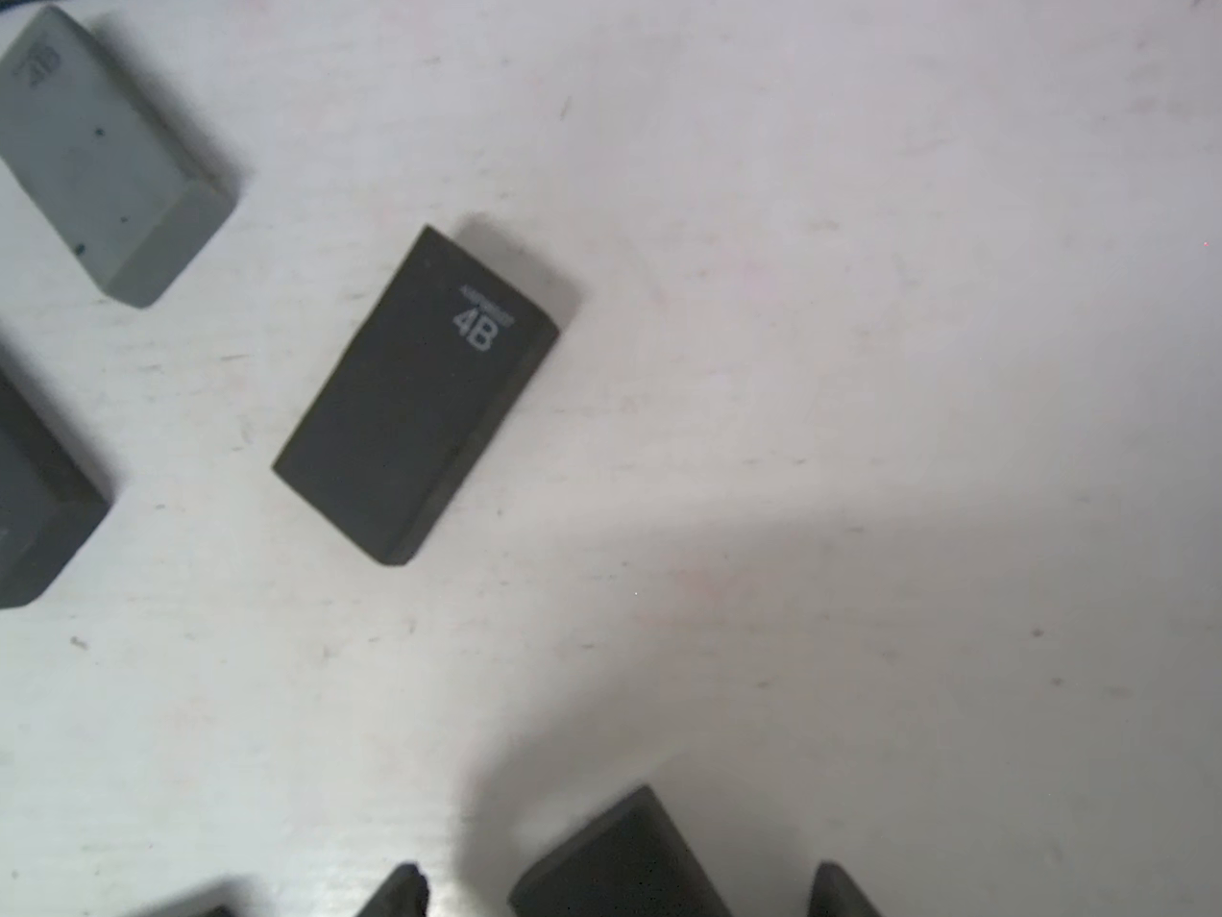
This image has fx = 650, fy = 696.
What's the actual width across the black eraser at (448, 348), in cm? The black eraser at (448, 348) is approximately 2.6 cm in width.
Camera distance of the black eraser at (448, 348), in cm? The black eraser at (448, 348) has a depth from the camera of 9.9 cm.
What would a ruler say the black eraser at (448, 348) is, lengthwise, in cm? From one end to the other, the black eraser at (448, 348) is roughly 4.4 cm.
